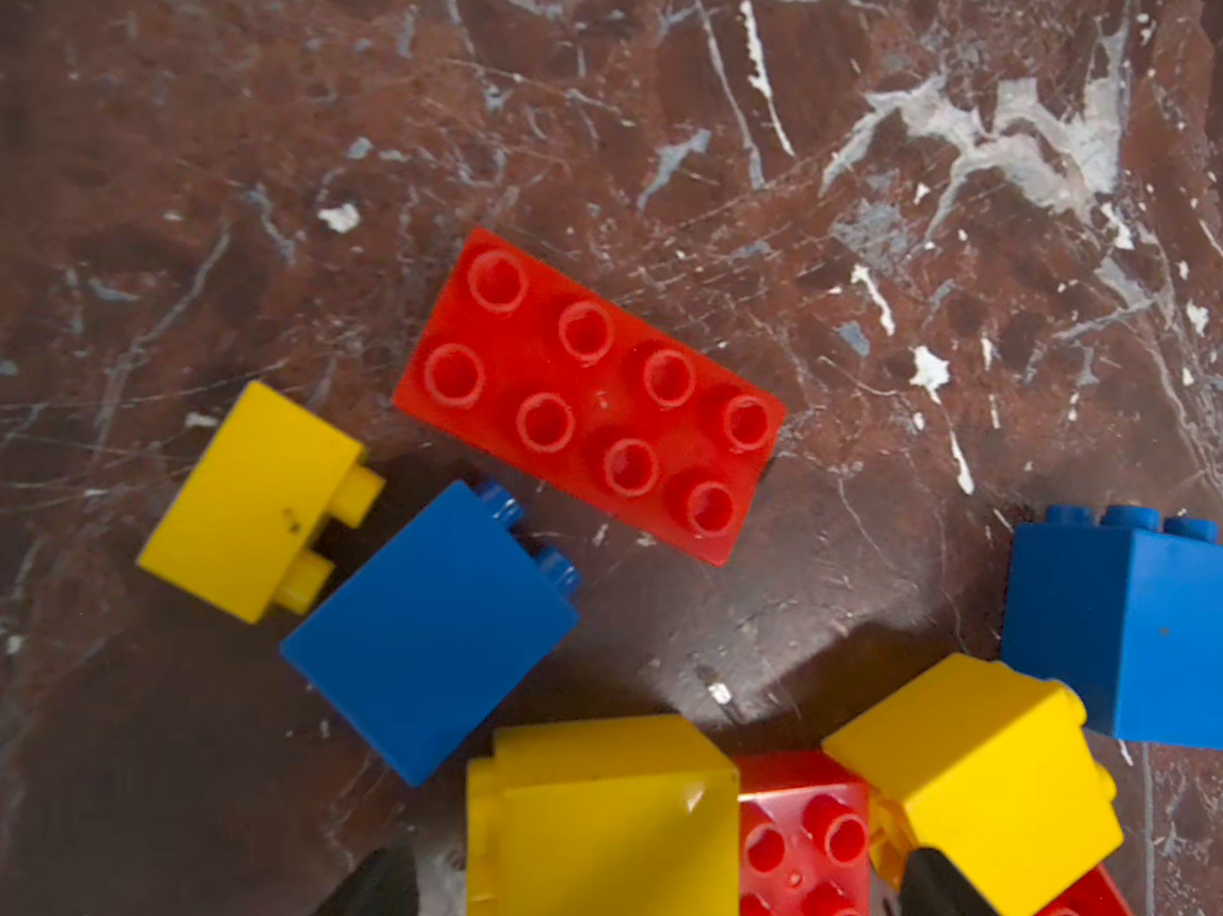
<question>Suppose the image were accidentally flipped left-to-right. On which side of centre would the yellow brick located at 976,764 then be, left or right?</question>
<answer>Left.</answer>
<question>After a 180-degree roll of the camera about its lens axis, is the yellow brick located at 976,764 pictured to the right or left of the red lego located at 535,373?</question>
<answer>Left.</answer>
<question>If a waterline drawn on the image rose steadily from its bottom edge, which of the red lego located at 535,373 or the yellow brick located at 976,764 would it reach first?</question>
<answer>The yellow brick.</answer>
